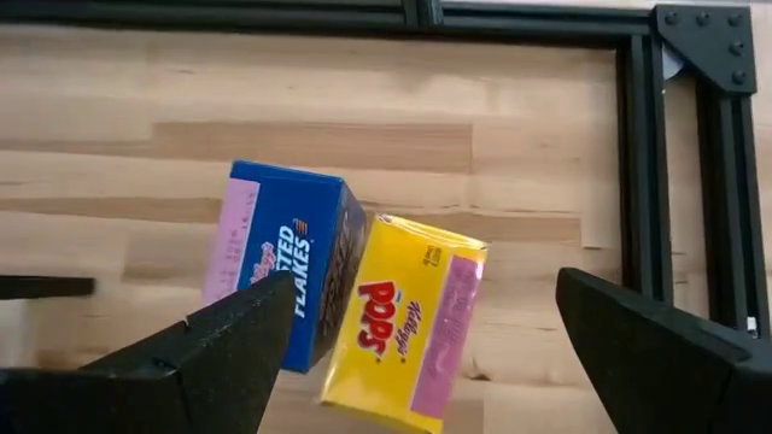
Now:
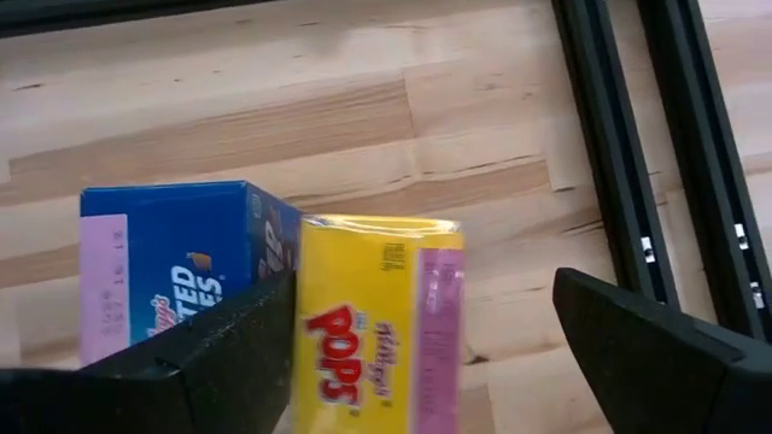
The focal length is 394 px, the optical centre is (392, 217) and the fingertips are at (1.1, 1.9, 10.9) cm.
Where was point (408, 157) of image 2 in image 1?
[460, 189]
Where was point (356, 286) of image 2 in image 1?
[401, 270]
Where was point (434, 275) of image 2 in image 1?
[459, 277]
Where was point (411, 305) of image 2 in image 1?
[437, 295]
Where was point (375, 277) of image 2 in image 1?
[415, 267]
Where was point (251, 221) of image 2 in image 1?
[339, 207]
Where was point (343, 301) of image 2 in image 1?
[389, 279]
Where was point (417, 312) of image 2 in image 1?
[440, 301]
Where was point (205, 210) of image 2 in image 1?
[312, 192]
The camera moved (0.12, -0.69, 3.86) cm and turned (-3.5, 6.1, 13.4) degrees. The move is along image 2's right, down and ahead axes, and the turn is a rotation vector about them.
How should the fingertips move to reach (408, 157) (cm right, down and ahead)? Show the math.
Match in image 1: (460, 189)
Lens distortion: small
Without the rotation = (460, 189) rotated by (3.5, -6.1, -13.4) degrees = (407, 155)
Disparity in y = 155 - 157 = -2 px, too small to triangulate
Estimated depth ≈ 22.9 cm
Right of the camera = (x - centre x) × depth / focal length = (408 - 392) × 22.9 / 394 = 0.9 cm
Down from the camera = (y - centre y) × depth / focal length = (157 - 217) × 22.9 / 394 = -3.5 cm
From the fingertips = (right, down, depth) - fingertips = (0.9, -3.5, 22.9) - (1.1, 1.9, 10.9) = (-0.2, -5.4, 12.0) cm
Between the fingers? no
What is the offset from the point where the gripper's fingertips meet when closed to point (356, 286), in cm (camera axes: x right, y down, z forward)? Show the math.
Match in image 1: (401, 270)
Lens distortion: small
Without the rotation = (401, 270) rotated by (3.5, -6.1, -13.4) degrees = (369, 247)
Disparity in y = 247 - 286 = -39 px
Pixels from centre = 247 - 217 = 30 px
Depth = (focal length × move down - pixels from centre × move ahead) / disparity = (394 × (-0.69) - 30 × 3.86) / (-39) = (-271.86 - 115.8) / (-39) = -387.66 / (-39) = 9.9 cm
Right of the camera = (x - centre x) × depth / focal length = (356 - 392) × 9.9 / 394 = -0.9 cm
Down from the camera = (y - centre y) × depth / focal length = (286 - 217) × 9.9 / 394 = 1.7 cm
From the fingertips = (right, down, depth) - fingertips = (-0.9, 1.7, 9.9) - (1.1, 1.9, 10.9) = (-2.0, -0.2, -1.0) cm
Between the fingers? yes
